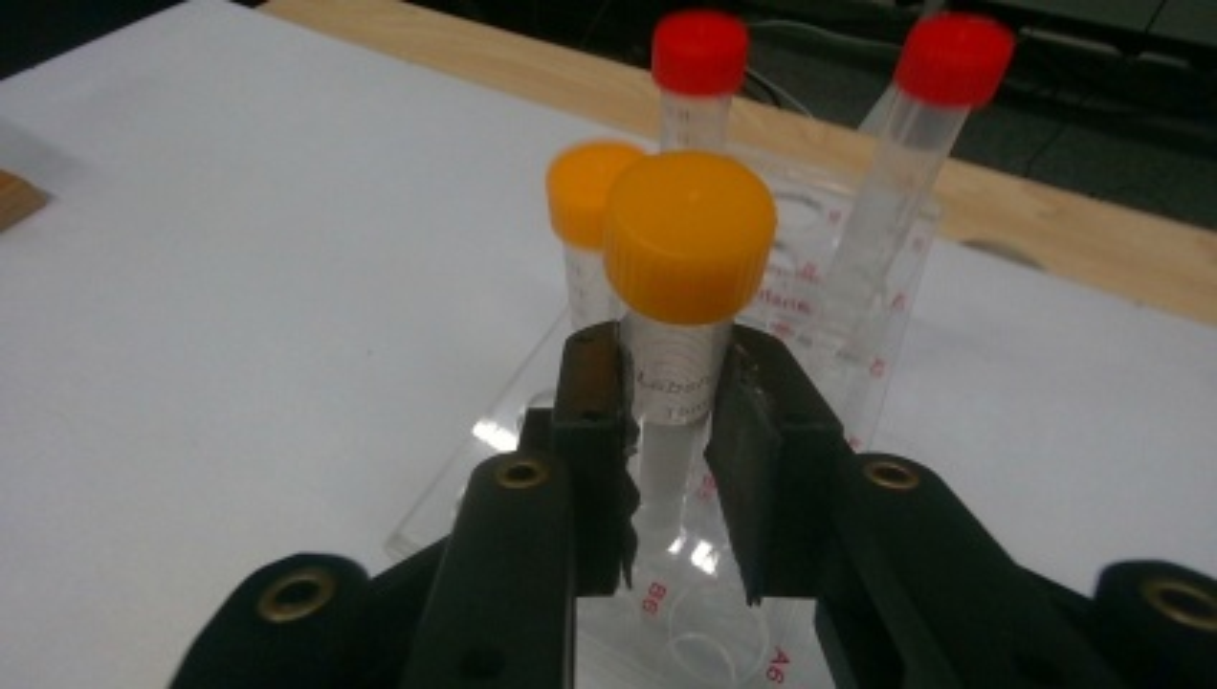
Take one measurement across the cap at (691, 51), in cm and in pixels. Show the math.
True span ≈ 2.0 cm
Edges: (652, 51), (744, 51)
Span in the image = 744 − 652 = 92 px
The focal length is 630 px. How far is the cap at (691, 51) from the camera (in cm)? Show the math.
Distance = focal length × true span ÷ span in the image = 630 × 2.0 ÷ 92 = 13.7 cm
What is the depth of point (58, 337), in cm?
24.9
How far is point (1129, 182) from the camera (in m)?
1.29
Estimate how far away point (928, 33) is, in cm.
13.4
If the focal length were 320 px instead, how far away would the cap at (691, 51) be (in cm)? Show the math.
Distance = focal length × true span ÷ span in the image = 320 × 2.0 ÷ 92 = 7.0 cm
